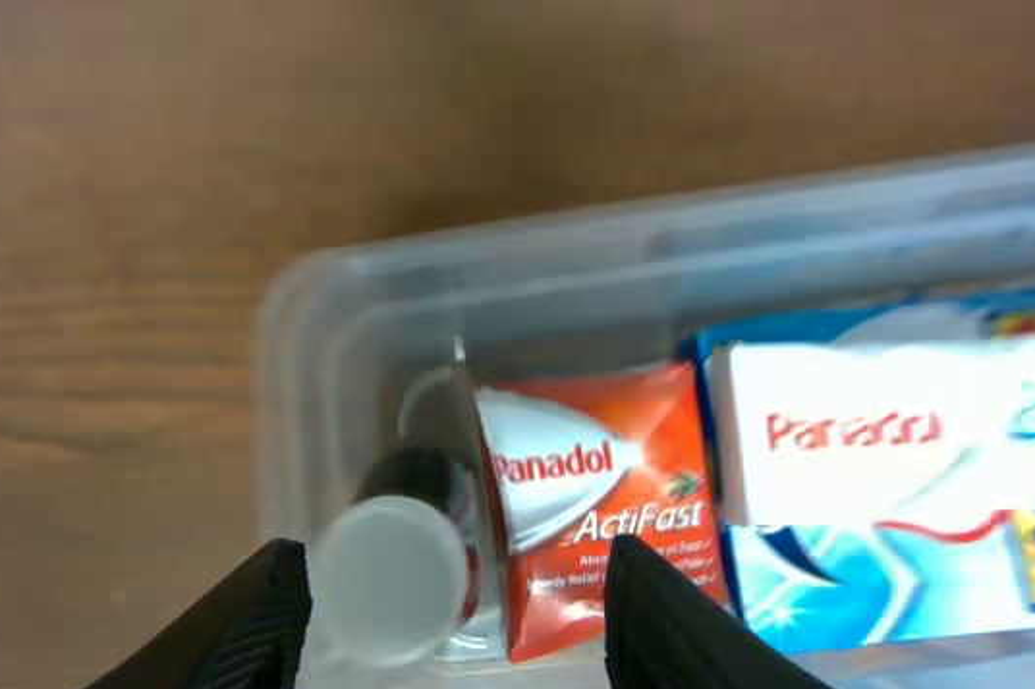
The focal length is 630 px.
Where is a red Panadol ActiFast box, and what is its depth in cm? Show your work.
Location: (591, 491)
Endpoints: (502, 523), (709, 497)
Apparent size = sqrt((709 - 502)^2 + (523 - 497)^2) = 209 px
Physical size ≈ 6.3 cm
Depth = focal length * physical size / apparent size = 630 * 6.3 / 209 = 19.0 cm
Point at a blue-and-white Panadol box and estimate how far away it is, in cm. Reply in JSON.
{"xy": [871, 481], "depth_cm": 17.4}
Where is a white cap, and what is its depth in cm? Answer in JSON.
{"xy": [392, 568], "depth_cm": 11.4}
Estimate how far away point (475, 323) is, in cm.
24.1
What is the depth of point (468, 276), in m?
0.245
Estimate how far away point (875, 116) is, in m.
0.248
